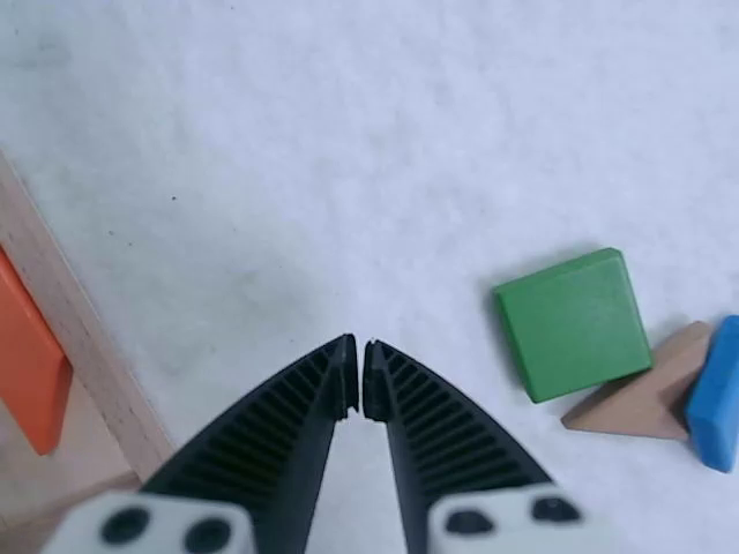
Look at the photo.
Compute the depth of pixel (371, 172) in camera coordinates. Use metres. A rough figure will do. Answer in JSON.
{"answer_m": 0.16}

Tell me the distance from the camera to pixel (476, 207). Use metres. A rough figure will do. Answer in JSON.
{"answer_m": 0.16}

pixel (686, 150) or pixel (419, 381) nearer to camera
Answer in JSON.
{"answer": "pixel (419, 381)"}

Calculate the distance from pixel (512, 239) to pixel (371, 172). Use metres. A rough figure will do. Answer in JSON.
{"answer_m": 0.05}

